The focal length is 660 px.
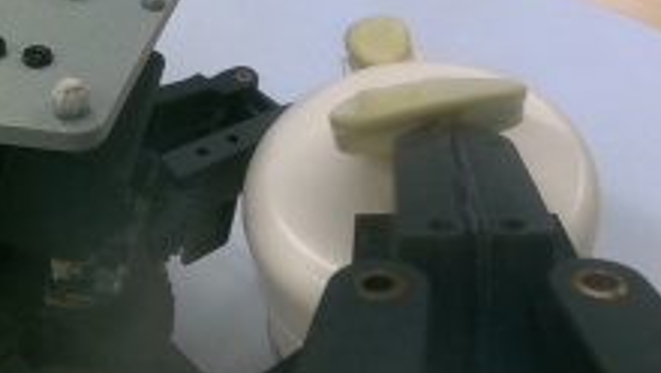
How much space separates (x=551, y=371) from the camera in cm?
7.1

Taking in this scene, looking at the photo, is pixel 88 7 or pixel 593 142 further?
pixel 593 142

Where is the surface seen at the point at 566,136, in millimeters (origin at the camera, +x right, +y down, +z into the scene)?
(49, -10, 132)

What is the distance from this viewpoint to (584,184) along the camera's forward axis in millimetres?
119

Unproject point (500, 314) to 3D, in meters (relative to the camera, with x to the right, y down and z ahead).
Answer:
(0.020, 0.015, 0.078)

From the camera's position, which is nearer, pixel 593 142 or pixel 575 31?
pixel 593 142

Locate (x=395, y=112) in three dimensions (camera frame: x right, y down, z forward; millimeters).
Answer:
(10, -12, 102)

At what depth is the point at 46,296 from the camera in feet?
0.449

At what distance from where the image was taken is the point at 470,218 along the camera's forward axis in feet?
0.262

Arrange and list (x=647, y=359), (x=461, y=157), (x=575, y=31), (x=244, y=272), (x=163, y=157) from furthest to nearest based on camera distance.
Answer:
(x=575, y=31) → (x=244, y=272) → (x=163, y=157) → (x=461, y=157) → (x=647, y=359)

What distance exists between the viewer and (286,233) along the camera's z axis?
0.398 ft

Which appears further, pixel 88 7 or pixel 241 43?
pixel 241 43

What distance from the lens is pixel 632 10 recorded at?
39.1 centimetres

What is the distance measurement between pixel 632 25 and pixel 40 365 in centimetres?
32.8

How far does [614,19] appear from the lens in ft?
1.141

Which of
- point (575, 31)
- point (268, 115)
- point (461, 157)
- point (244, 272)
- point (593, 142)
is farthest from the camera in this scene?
point (575, 31)

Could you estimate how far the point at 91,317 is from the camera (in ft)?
0.463

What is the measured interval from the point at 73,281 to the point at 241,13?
11.13 inches

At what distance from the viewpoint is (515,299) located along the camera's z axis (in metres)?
0.077

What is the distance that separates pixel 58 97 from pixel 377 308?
0.059 metres

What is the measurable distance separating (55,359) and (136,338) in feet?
0.051

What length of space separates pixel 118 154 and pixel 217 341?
0.470ft
